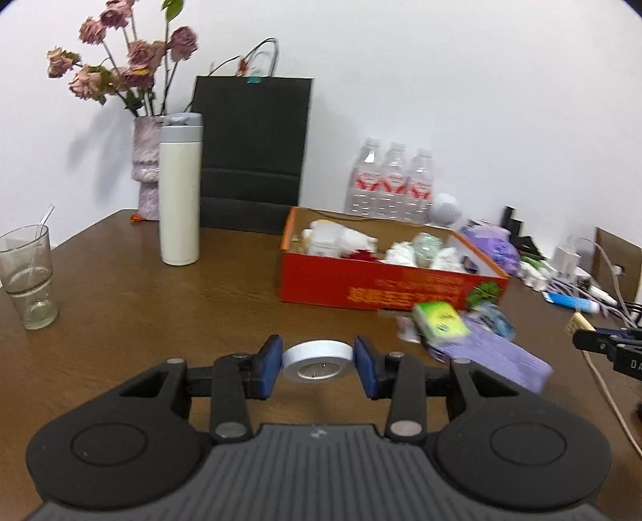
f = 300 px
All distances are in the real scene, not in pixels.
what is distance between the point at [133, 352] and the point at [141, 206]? 467 mm
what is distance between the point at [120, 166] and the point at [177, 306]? 571 mm
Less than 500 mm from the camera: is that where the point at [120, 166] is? no
